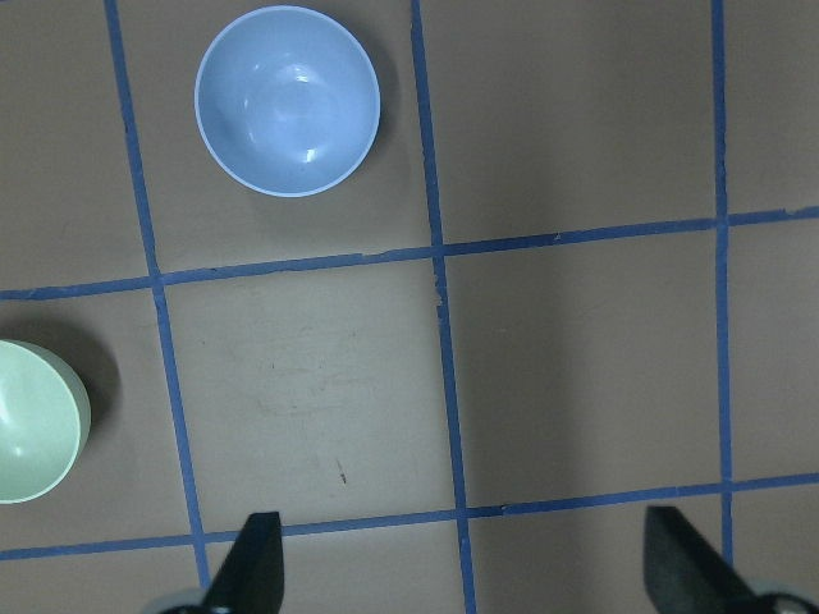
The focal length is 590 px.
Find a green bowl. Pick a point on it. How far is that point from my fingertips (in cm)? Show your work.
Where the fingertips would meet: at (458, 522), depth ≈ 16.0 cm
Green bowl: at (44, 397), depth ≈ 51.7 cm
Forward = object depth - fingertip depth = 51.7 - 16.0 = 35.7 cm
Right of the fingertips ≈ -33.5 cm
Down from the fingertips ≈ 1.9 cm
Straight-line distance = sqrt(forward^2 + right^2 + down^2) = sqrt(35.7^2 + (-33.5)^2 + 1.9^2) = 49.0 cm
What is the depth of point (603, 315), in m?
0.514
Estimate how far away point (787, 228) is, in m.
0.503
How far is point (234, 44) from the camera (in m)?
0.437
